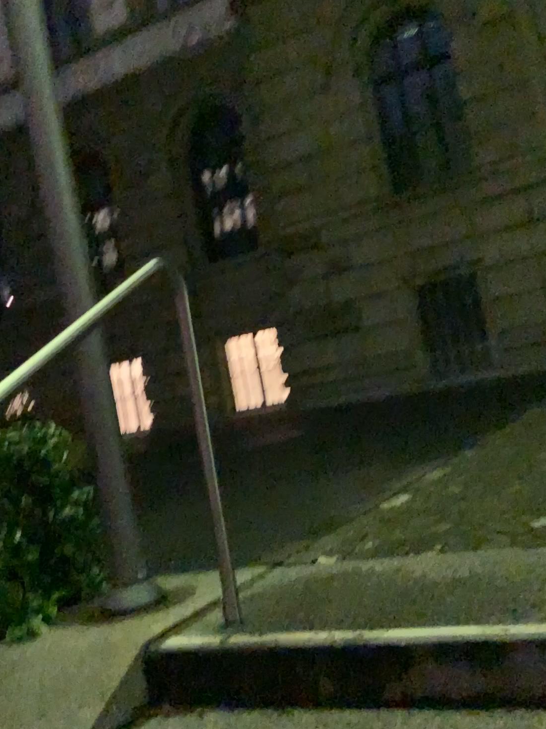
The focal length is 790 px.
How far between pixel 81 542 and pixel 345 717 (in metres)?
1.35

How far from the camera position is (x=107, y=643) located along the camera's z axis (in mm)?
2098

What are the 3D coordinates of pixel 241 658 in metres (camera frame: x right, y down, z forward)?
(-0.08, 0.71, 1.93)

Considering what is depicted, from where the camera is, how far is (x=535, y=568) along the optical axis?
6.52 ft

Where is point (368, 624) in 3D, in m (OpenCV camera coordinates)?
(0.22, 0.60, 1.84)

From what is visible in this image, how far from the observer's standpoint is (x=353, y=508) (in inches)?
130

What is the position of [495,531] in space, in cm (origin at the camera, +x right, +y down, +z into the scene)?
(69, 52, 245)

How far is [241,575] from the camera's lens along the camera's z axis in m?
2.39

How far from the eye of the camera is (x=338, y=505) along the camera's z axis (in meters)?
3.46

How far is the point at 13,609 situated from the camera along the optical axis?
2451 millimetres

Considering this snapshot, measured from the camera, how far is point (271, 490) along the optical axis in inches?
165

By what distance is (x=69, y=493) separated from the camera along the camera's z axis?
9.13ft

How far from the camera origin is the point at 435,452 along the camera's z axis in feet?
14.7
